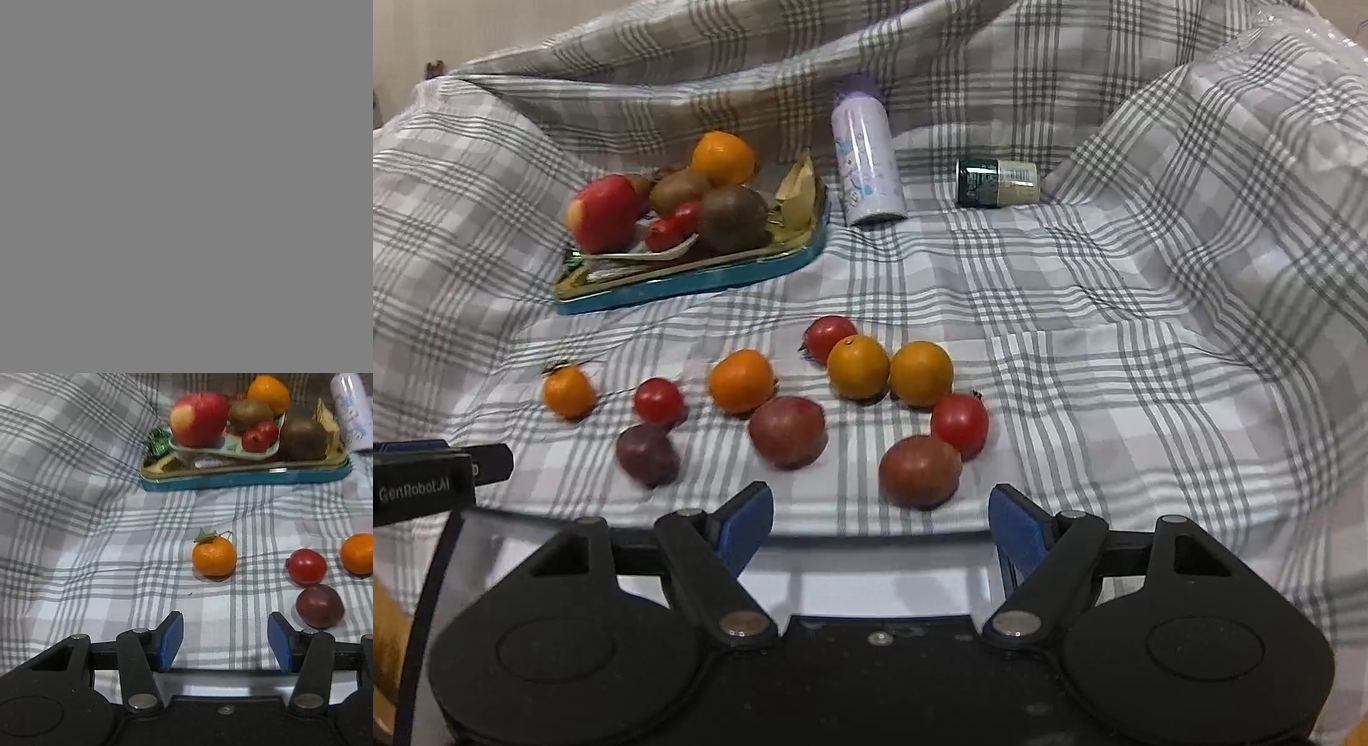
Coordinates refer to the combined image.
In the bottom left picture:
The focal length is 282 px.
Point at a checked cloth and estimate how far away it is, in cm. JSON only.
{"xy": [36, 503], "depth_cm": 28.3}
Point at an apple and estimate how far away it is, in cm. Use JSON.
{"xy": [198, 418], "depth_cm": 31.0}
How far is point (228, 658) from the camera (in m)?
0.221
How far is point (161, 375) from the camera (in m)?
0.452
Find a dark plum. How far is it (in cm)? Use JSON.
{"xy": [320, 605], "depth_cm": 21.6}
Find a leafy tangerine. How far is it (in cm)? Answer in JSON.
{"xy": [214, 556], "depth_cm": 25.5}
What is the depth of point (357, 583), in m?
0.257
